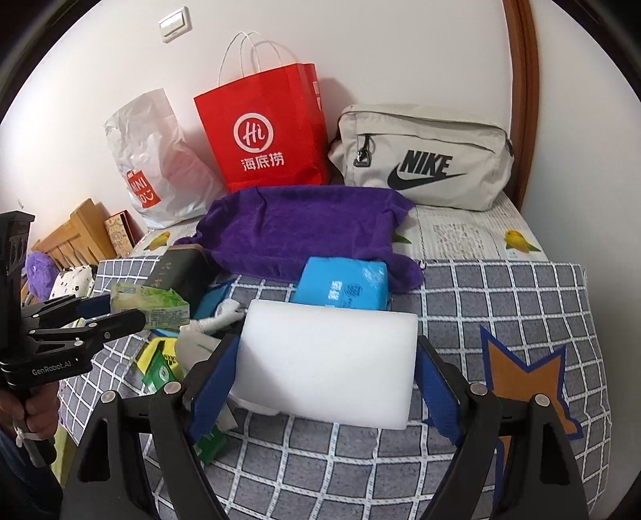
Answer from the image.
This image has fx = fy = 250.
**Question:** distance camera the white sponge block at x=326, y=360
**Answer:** Approx. 10 cm

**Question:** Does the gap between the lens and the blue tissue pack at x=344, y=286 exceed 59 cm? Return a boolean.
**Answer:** False

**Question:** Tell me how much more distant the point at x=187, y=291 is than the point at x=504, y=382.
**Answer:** Approx. 11 cm

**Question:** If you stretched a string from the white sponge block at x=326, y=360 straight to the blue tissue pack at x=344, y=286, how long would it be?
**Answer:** Approx. 14 cm

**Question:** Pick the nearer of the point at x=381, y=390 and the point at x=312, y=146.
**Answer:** The point at x=381, y=390

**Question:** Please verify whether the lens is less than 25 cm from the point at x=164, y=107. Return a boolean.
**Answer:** False

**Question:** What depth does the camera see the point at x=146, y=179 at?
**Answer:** Approx. 39 cm

